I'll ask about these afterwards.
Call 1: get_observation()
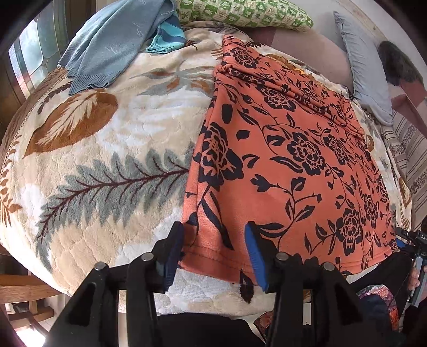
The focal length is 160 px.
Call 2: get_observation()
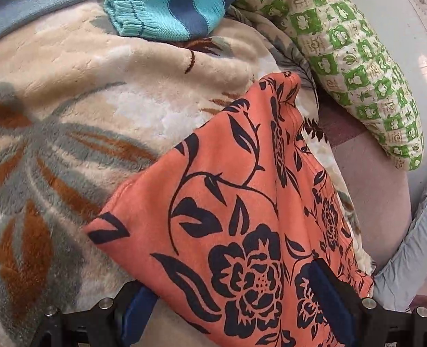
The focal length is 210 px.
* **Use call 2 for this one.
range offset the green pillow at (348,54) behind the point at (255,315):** 13.0 centimeters
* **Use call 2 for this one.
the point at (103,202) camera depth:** 9.8 centimeters
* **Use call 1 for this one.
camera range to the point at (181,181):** 14.6 centimeters
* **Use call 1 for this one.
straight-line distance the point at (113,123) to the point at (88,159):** 5.1 centimeters
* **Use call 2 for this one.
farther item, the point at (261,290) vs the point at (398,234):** The point at (398,234)
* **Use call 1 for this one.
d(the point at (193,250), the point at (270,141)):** 15.3 centimeters
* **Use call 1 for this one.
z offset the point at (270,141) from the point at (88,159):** 5.5 centimeters
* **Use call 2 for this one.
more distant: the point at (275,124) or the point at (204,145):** The point at (275,124)
